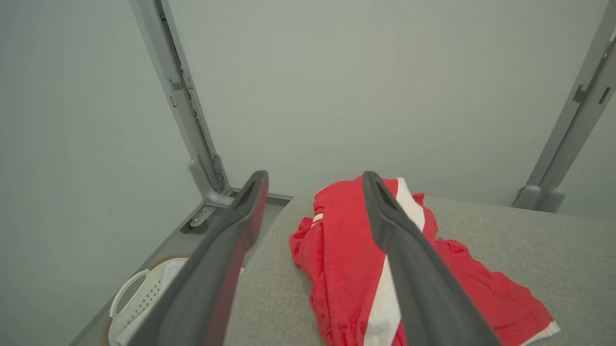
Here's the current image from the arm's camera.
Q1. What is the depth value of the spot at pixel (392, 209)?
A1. Roughly 82 millimeters

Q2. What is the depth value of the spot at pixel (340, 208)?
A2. Roughly 265 millimeters

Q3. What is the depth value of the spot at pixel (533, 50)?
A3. Roughly 449 millimeters

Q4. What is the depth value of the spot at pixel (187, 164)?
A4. Roughly 779 millimeters

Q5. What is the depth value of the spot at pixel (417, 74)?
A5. Roughly 541 millimeters

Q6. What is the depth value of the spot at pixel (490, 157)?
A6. Roughly 587 millimeters

